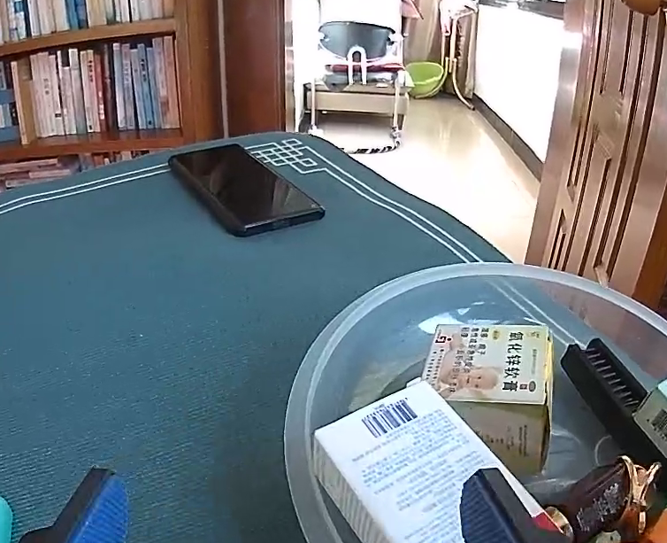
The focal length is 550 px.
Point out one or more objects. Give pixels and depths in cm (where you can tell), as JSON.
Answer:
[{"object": "open wooden door", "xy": [635, 9], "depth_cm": 51.6}, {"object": "white box", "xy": [404, 495], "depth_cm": 14.7}, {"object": "black phone", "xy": [247, 188], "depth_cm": 43.9}, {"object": "clear plastic bowl", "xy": [325, 362]}]

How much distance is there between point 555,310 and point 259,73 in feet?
3.623

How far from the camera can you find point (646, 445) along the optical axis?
211 millimetres

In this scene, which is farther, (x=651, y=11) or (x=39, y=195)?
(x=651, y=11)

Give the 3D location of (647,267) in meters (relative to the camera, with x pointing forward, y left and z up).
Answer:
(0.595, -0.390, 0.016)

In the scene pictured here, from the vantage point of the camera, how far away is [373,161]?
115.09 inches

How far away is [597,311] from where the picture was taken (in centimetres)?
27.4

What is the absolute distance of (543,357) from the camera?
0.644 feet

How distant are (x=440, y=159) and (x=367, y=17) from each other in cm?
188.4

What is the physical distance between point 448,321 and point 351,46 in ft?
9.241

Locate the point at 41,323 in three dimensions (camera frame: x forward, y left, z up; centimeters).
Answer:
(28.9, 17.3, -2.8)

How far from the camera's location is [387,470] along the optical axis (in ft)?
0.503

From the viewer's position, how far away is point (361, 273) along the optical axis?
351 mm

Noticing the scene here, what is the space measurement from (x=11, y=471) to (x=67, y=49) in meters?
1.115

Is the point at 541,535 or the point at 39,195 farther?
the point at 39,195

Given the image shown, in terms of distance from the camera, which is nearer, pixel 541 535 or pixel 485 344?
pixel 541 535

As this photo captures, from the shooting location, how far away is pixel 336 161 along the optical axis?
52.4 cm

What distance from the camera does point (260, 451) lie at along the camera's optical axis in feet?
0.733
